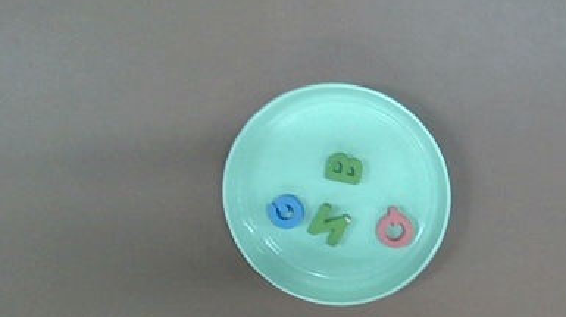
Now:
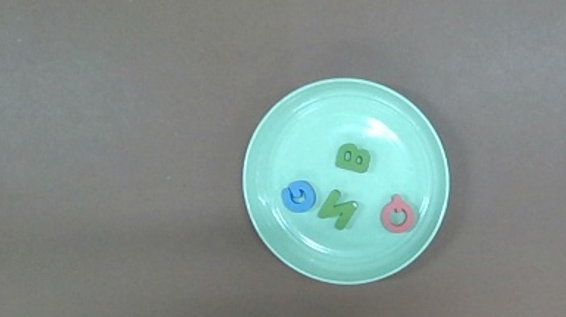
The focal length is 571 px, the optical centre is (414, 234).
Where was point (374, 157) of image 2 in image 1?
[366, 167]
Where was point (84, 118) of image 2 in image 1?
[39, 130]
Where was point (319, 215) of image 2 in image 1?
[309, 230]
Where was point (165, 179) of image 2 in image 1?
[137, 196]
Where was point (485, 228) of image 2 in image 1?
[489, 239]
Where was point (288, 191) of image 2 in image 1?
[274, 206]
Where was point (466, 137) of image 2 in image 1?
[468, 142]
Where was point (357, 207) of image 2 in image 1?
[350, 222]
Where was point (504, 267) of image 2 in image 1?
[510, 279]
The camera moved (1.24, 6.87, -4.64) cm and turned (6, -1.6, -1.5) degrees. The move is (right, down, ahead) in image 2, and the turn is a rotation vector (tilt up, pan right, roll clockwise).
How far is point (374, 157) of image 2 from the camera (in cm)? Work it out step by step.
Same point in image 1: (366, 167)
Lens distortion: small
Without the rotation = (366, 167) rotated by (-6, 1.6, 1.5) degrees = (383, 226)
Disparity in y = 226 - 157 = 69 px
Pixels from centre = 226 - 234 = -8 px
Depth = (focal length · move down - pixels from centre · move ahead) / disparity = (571 · 6.87 - (-8) · (-4.64)) / 69 = (3922.77 - 37.12) / 69 = 3885.65 / 69 = 56.3 cm
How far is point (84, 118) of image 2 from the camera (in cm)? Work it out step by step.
Same point in image 1: (39, 130)
Lens distortion: small
Without the rotation = (39, 130) rotated by (-6, 1.6, 1.5) degrees = (68, 183)
Disparity in y = 183 - 118 = 65 px
Pixels from centre = 183 - 234 = -51 px
Depth = (focal length · move down - pixels from centre · move ahead) / disparity = (571 · 6.87 - (-51) · (-4.64)) / 65 = (3922.77 - 236.64) / 65 = 3686.13 / 65 = 56.7 cm
